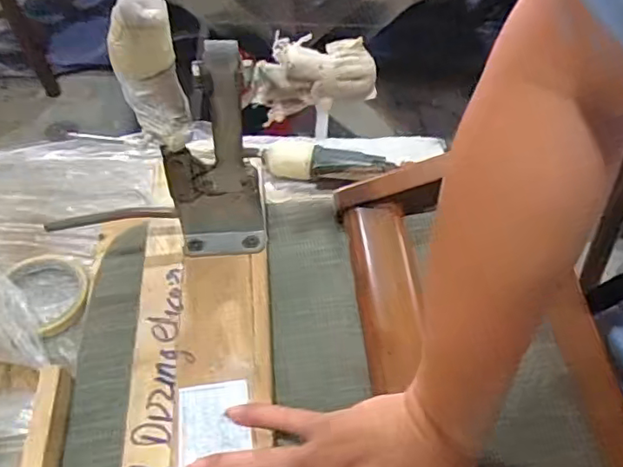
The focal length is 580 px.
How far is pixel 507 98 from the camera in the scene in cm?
25.7

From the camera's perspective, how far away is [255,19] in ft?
4.051

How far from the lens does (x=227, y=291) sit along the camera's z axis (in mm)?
475

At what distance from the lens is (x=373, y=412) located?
386mm

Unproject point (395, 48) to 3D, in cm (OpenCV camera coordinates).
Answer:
(21.2, -46.7, 142.8)

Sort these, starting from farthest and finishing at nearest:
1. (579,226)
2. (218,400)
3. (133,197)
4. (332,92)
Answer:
(133,197) → (218,400) → (332,92) → (579,226)

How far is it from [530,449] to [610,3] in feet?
1.069

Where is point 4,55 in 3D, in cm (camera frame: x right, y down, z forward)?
(-109.3, -63.8, 206.8)

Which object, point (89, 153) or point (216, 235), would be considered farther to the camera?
point (89, 153)

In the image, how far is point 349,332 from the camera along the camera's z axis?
1.544 feet

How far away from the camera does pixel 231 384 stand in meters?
0.426

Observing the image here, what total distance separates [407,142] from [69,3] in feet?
5.167

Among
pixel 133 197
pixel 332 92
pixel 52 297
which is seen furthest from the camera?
pixel 133 197

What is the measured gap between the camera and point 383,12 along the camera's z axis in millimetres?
1306

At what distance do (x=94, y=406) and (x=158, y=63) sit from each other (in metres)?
0.263

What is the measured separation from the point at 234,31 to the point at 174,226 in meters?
0.874

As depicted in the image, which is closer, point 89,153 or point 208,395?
point 208,395

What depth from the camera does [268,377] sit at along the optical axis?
43.3cm

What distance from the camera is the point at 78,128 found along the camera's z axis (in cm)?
190.7

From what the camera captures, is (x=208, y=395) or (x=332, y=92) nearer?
(x=332, y=92)

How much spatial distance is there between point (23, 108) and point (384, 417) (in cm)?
181.6

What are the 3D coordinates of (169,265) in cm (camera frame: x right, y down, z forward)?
(-11.9, 2.6, 48.6)

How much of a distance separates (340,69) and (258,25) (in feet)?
3.172
